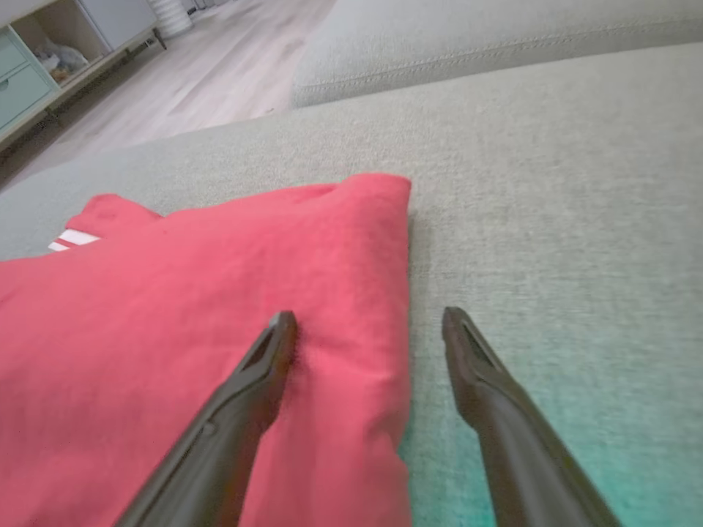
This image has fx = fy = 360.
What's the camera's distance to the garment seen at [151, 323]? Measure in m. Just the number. 0.107
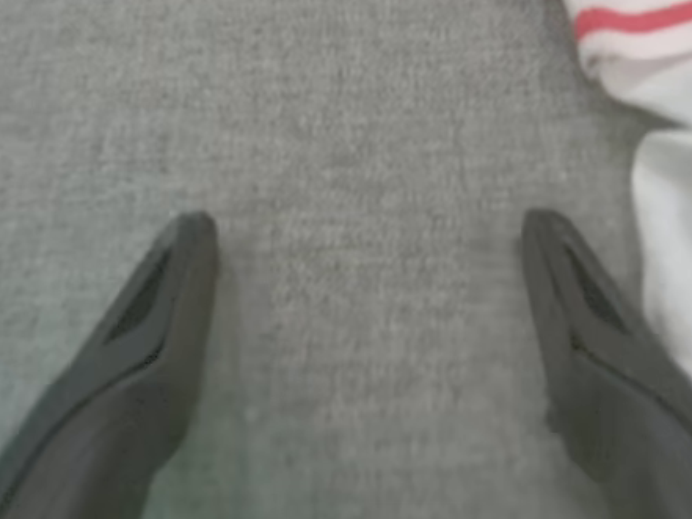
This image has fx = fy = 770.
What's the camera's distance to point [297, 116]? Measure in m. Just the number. 0.111
